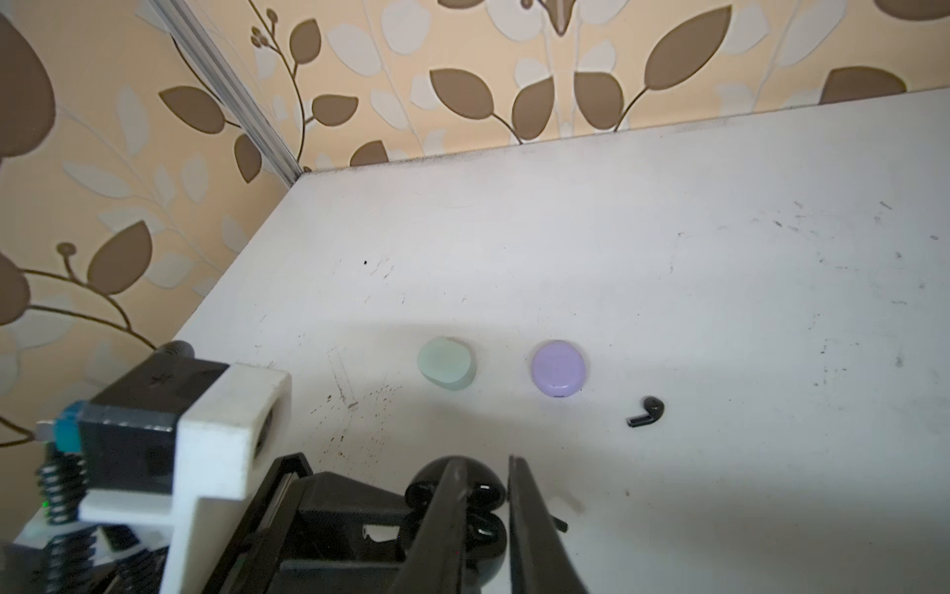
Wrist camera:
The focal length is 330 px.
- lateral correction for the shut lilac case near 558,368: right by 2.7 inches
- depth reading for the shut mint case near 446,363: 12.8 inches
- lateral correction for the shut mint case near 446,363: left
- the shut lilac case near 558,368 along-axis offset from the gripper tips: 7.0 inches
